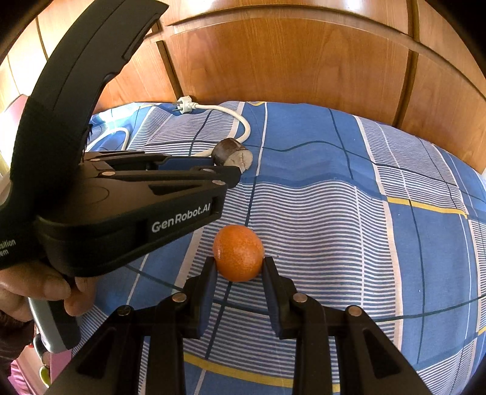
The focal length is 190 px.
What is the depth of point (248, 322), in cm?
10.6
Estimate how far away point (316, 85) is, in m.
0.21
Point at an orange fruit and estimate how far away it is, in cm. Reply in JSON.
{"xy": [238, 251], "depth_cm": 10.8}
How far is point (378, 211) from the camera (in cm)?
13.0
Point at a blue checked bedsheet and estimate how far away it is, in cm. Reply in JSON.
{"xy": [372, 217], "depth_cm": 12.7}
